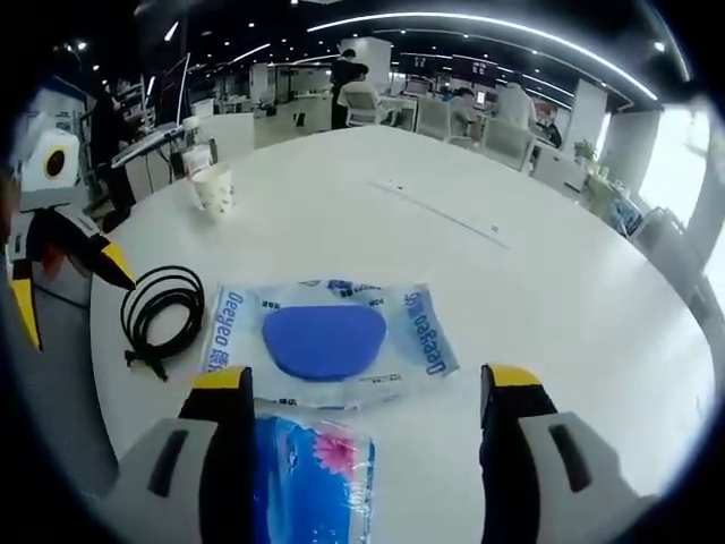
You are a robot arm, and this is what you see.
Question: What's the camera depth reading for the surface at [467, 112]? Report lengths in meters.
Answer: It's roughly 1.884 m from the lens.

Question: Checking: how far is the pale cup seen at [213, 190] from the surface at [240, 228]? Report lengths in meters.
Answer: That's roughly 0.075 m.

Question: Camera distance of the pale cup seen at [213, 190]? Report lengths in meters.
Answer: Looks like 0.296 m.

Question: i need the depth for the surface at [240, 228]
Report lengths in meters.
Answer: 0.327 m from the camera.

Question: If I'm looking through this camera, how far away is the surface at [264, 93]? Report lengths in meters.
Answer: Around 4.328 m.

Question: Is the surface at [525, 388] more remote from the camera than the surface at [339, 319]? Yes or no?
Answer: no

